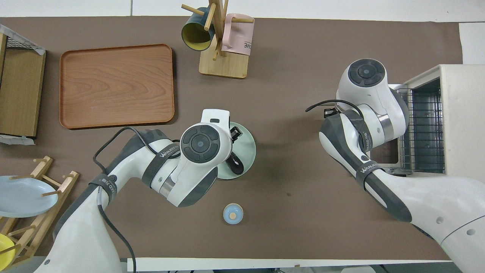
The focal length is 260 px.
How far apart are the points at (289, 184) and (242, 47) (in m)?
0.449
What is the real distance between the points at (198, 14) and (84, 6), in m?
0.515
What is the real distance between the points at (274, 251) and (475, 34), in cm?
100.1
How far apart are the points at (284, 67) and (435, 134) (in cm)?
52.8
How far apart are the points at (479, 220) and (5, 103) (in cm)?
122.2
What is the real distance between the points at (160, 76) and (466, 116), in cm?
88.5
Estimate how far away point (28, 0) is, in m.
0.897
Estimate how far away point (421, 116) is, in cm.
83.8
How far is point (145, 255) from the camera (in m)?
0.817
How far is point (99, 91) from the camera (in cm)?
85.5
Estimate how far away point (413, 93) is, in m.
0.832
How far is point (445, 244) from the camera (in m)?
0.381
